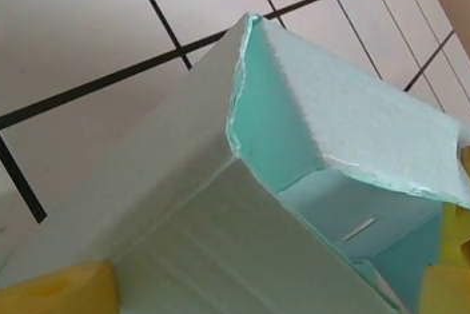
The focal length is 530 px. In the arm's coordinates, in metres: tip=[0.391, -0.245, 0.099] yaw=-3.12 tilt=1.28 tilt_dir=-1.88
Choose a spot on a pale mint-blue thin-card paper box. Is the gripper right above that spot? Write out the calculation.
Pale mint-blue thin-card paper box: pixel (226, 209)
Where the gripper would land: (268, 290)
Offset right in the picture ≈ -0.019 m
Offset up in the picture ≈ 0.006 m
Picture right, in the arm's axes = (cos(yaw), sin(yaw)) = (cos(-3.12), sin(-3.12)) = (-1.000, -0.022)
Picture up, in the arm's axes = (-sin(yaw), cos(yaw)) = (0.022, -1.000)
Move = offset right × picture right + offset up × picture up = -0.019 × (-1.000, -0.022) + 0.006 × (0.022, -1.000) = (0.019, -0.006) m
Target = tip + move = (0.391, -0.245) + (0.019, -0.006) = (0.410, -0.251) m
Length of the move = √(0.019² + (-0.006)²) = 0.01992 m
Lined up (within 0.02 m)? 0.01992 < 0.02, so yes
